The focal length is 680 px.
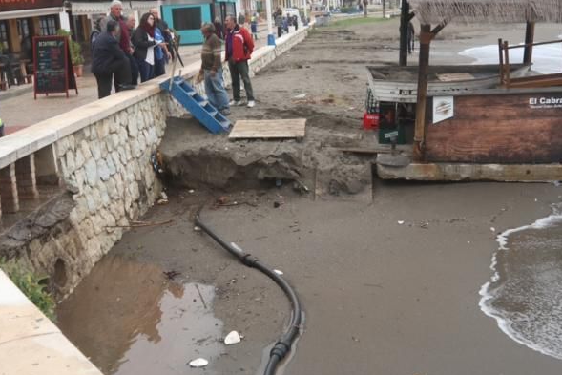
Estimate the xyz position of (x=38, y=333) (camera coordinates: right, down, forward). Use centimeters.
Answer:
(-117, 70, 325)

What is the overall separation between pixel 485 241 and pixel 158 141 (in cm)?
588

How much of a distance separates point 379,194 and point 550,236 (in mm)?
2767

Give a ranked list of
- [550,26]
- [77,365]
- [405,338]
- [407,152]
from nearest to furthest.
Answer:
[77,365] < [405,338] < [407,152] < [550,26]

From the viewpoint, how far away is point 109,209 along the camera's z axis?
30.6 ft

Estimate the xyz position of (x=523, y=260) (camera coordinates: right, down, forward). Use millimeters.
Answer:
(2744, 823, 7771)

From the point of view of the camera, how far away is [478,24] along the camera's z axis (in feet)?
32.5

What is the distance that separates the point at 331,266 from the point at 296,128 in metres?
4.39

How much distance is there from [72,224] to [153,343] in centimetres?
217

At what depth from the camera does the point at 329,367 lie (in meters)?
5.64

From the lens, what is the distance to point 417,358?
573 cm

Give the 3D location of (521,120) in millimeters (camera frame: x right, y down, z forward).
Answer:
(3698, -1027, 10573)

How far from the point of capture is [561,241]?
8.27m

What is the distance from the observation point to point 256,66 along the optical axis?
73.7 ft

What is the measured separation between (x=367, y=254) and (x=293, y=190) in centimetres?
266

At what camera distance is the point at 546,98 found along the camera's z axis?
411 inches

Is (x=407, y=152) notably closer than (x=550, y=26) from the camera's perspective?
Yes

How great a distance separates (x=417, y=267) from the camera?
7748mm

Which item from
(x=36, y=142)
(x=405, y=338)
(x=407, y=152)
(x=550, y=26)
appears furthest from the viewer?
(x=550, y=26)

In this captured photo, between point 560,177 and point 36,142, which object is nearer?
point 36,142

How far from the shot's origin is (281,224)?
9475 mm

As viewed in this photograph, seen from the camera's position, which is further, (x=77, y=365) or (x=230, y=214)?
(x=230, y=214)

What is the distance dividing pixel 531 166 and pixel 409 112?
7.05ft
